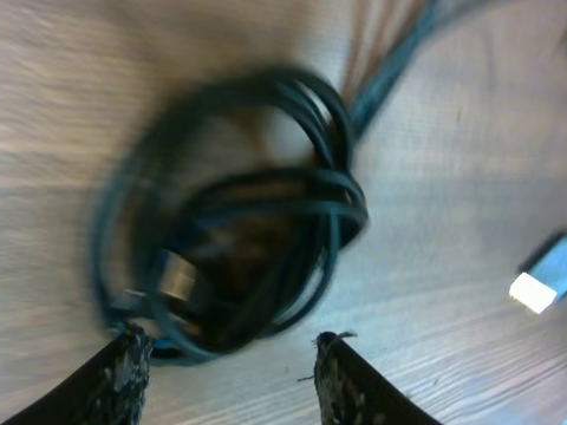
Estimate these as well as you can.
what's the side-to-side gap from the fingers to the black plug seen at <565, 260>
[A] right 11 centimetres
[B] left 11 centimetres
A
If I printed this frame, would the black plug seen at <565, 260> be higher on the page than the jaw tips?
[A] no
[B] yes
B
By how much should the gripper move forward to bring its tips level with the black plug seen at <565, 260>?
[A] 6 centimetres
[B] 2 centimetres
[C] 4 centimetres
C
